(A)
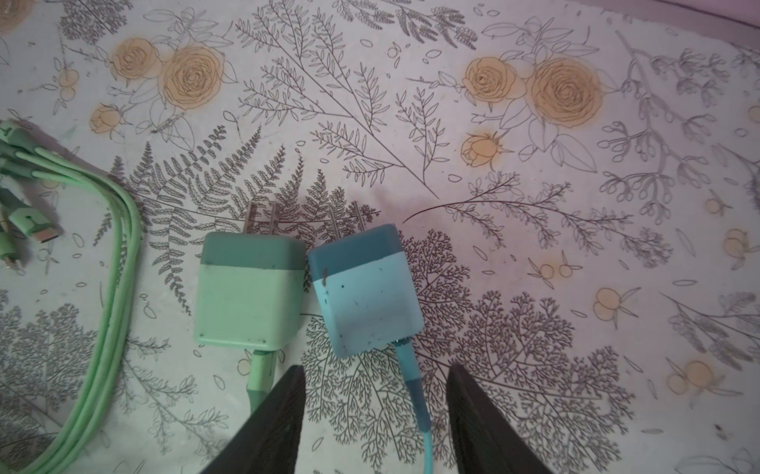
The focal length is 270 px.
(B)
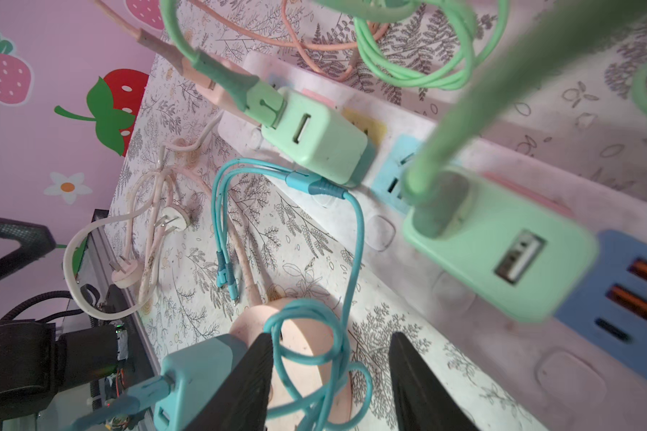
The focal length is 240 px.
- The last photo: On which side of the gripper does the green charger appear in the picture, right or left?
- right
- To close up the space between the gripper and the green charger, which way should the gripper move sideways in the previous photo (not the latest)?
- left
